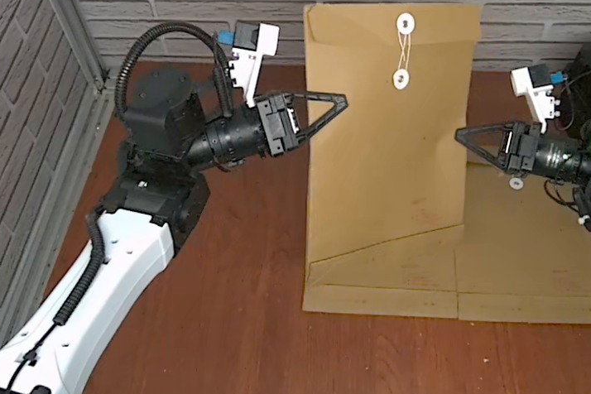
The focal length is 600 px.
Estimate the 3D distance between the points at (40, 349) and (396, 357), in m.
0.550
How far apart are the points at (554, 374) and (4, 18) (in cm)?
99.5
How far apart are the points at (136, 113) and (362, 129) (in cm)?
24.8
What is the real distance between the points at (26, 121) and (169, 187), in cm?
57.8
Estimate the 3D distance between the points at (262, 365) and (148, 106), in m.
0.483
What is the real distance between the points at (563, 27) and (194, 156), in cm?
84.0
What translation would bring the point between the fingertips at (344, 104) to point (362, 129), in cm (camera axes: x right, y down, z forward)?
2.0, 2.8, 0.5
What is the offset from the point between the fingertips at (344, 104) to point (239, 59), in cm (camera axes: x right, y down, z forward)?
-11.2, -4.7, -3.3
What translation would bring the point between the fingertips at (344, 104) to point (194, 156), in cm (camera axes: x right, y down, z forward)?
-15.4, 5.7, -5.8
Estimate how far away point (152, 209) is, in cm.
55.8
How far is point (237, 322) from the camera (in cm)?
91.4
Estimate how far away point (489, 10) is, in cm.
115.5
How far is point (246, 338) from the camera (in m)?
0.897
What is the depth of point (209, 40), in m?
0.615
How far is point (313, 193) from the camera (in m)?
0.689
